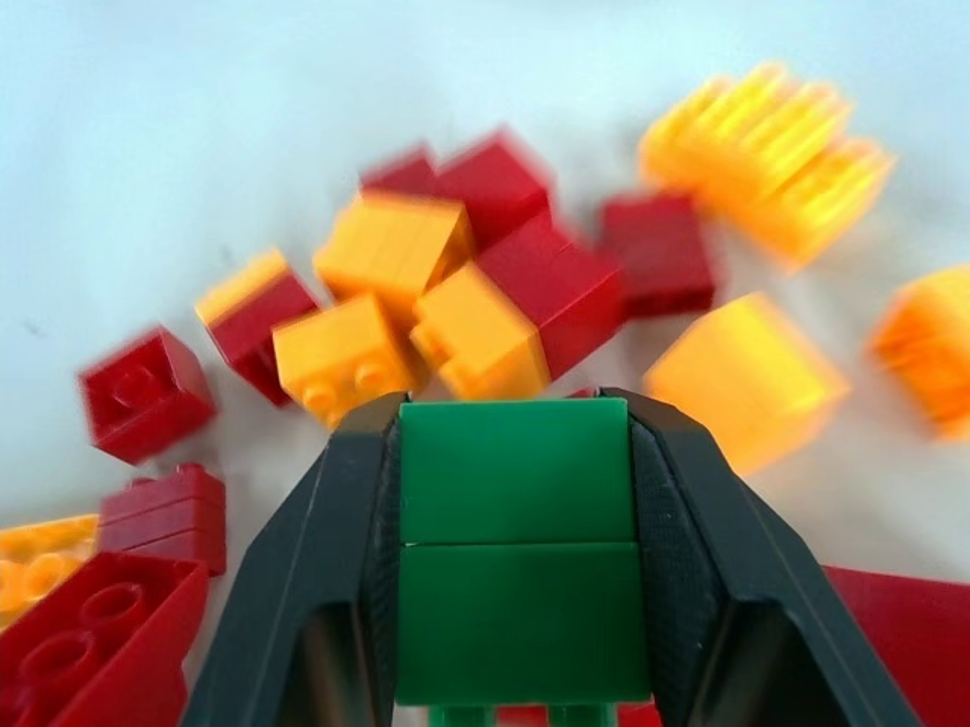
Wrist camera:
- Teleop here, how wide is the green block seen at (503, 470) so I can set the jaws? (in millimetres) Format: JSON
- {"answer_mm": 19}
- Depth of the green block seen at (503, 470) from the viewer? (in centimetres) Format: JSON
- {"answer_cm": 8.2}
